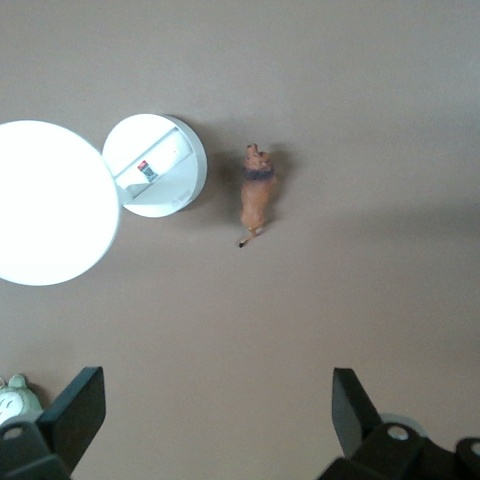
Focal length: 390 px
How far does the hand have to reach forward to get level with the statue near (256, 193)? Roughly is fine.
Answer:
25 centimetres
